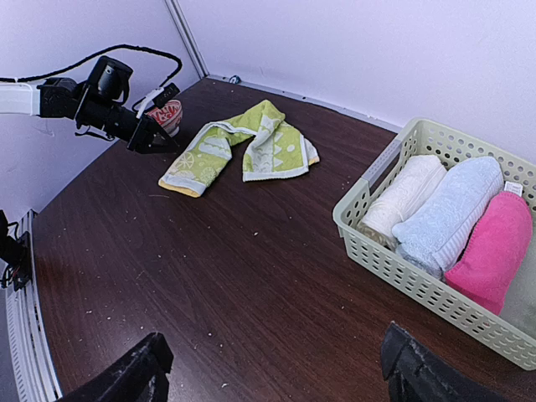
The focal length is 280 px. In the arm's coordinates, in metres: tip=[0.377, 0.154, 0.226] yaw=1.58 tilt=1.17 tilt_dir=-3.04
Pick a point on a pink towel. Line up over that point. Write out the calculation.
Pink towel: at (497, 246)
Going straight down, the gripper lands at: (323, 389)
Gap right in the image ≈ 0.198 m
Gap up in the image ≈ 0.091 m
Image right, in the arm's axes = (cos(yaw), sin(yaw)) = (cos(1.58), sin(1.58)) = (-0.009, 1.000)
Image up, in the arm's axes = (-sin(yaw), cos(yaw)) = (-1.000, -0.009)
Move = gap right * image right + gap up * image up = 0.198 * (-0.009, 1.000) + 0.091 * (-1.000, -0.009) = (-0.093, 0.197) m
Target = tip + move = (0.377, 0.154) + (-0.093, 0.197) = (0.284, 0.351) m
Distance to move = sqrt((-0.093)^2 + 0.197^2) = 0.218 m
Lined up already (within 0.02 m)? 0.218 >= 0.02, so no
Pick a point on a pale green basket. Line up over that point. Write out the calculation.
Pale green basket: at (423, 137)
Going straight down, the gripper lands at: (323, 389)
Gap right in the image ≈ 0.183 m
Gap up in the image ≈ 0.279 m
Image right, in the arm's axes = (cos(yaw), sin(yaw)) = (cos(1.58), sin(1.58)) = (-0.009, 1.000)
Image up, in the arm's axes = (-sin(yaw), cos(yaw)) = (-1.000, -0.009)
Move = gap right * image right + gap up * image up = 0.183 * (-0.009, 1.000) + 0.279 * (-1.000, -0.009) = (-0.281, 0.180) m
Target = tip + move = (0.377, 0.154) + (-0.281, 0.180) = (0.096, 0.334) m
Distance to move = sqrt((-0.281)^2 + 0.180^2) = 0.334 m
Lined up already (within 0.02 m)? 0.334 >= 0.02, so no
